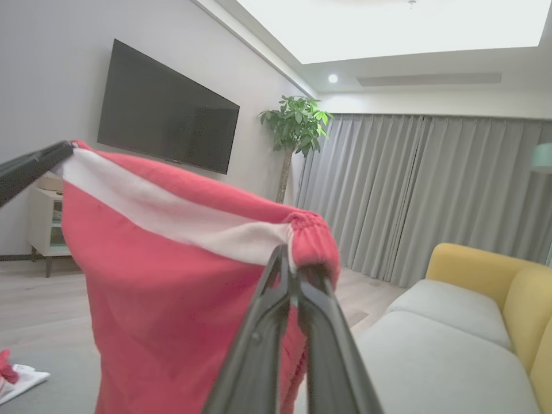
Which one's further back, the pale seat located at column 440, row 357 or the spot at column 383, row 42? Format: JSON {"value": "spot at column 383, row 42"}
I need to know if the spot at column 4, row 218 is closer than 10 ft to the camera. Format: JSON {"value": true}
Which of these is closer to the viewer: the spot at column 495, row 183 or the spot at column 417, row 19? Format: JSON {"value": "spot at column 417, row 19"}
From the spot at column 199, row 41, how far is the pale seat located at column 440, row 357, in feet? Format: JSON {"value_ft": 9}
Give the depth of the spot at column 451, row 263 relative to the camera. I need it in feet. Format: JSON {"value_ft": 7}
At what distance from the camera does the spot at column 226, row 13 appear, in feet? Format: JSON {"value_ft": 9}
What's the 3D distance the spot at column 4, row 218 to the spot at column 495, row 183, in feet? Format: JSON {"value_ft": 14}
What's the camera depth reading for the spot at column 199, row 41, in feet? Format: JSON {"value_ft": 8}
